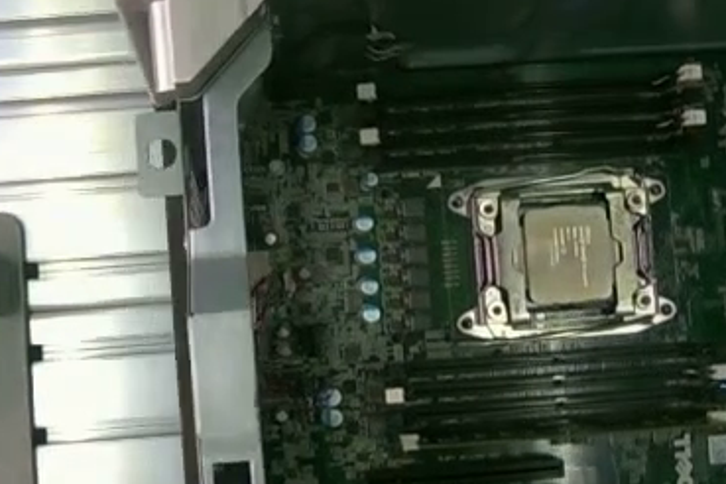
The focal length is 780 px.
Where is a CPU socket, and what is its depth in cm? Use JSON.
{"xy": [561, 242], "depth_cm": 35.3}
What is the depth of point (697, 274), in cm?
36.1
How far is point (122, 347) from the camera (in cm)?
37.4
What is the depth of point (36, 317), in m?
0.374
